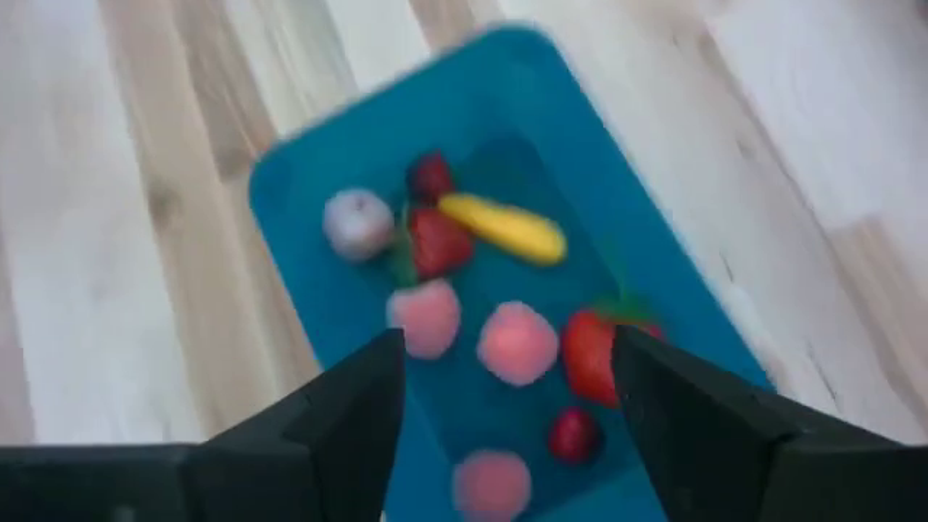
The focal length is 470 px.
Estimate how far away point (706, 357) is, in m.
0.17
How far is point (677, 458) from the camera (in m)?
0.08
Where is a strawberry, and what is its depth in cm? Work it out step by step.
Location: (429, 181)
Opposite edges: (411, 191), (448, 166)
Apparent size = sqrt((448 - 411)^2 + (191 - 166)^2) = 45 px
Physical size ≈ 2.1 cm
Depth = focal length * physical size / apparent size = 470 * 2.1 / 45 = 21.9 cm
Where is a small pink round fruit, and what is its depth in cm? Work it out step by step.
Location: (490, 473)
Opposite edges: (453, 485), (529, 485)
Apparent size = 529 - 453 = 76 px
Physical size ≈ 3.1 cm
Depth = focal length * physical size / apparent size = 470 * 3.1 / 76 = 19.2 cm
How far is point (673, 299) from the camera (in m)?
0.18
